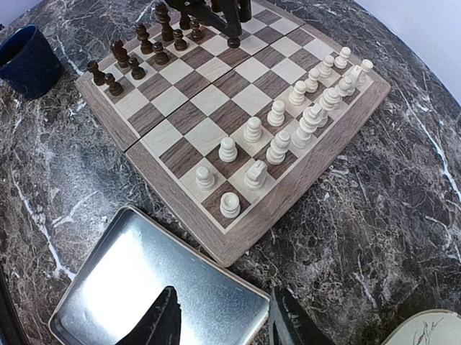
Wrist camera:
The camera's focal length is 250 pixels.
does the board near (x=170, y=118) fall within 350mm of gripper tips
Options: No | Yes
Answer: Yes
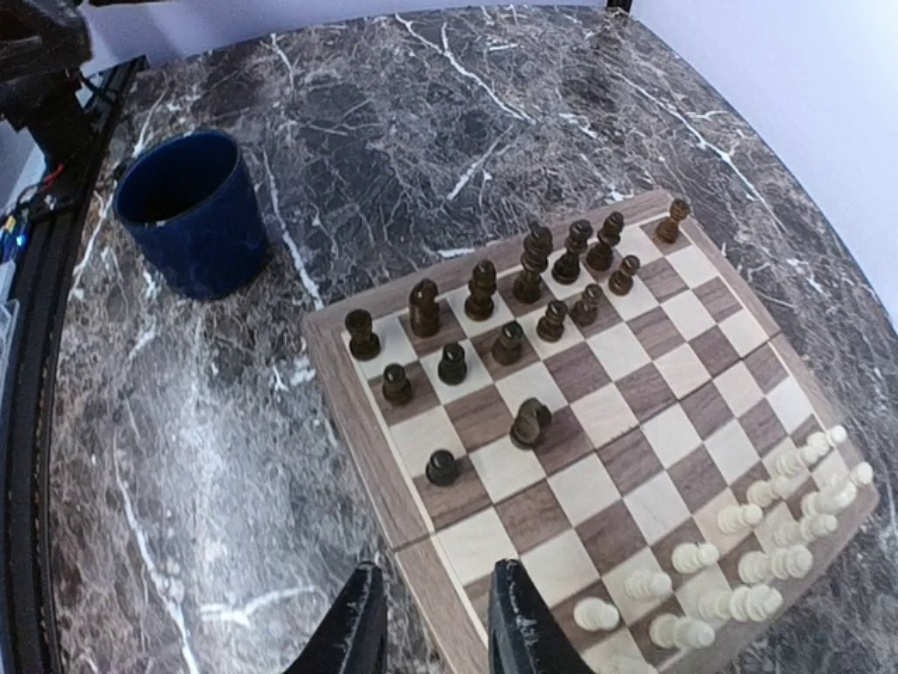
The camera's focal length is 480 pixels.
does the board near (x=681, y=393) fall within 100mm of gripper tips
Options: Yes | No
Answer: No
